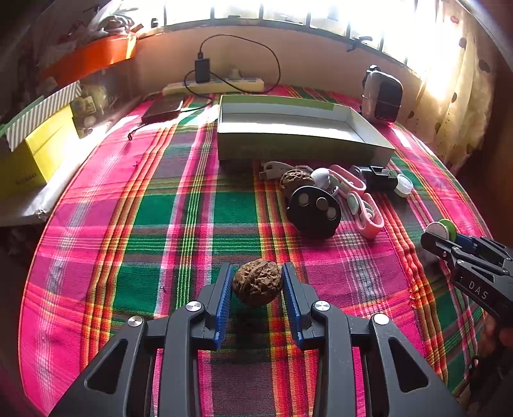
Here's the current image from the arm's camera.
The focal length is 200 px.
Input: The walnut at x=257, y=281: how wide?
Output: 28 mm
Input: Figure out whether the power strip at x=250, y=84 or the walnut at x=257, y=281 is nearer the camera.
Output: the walnut
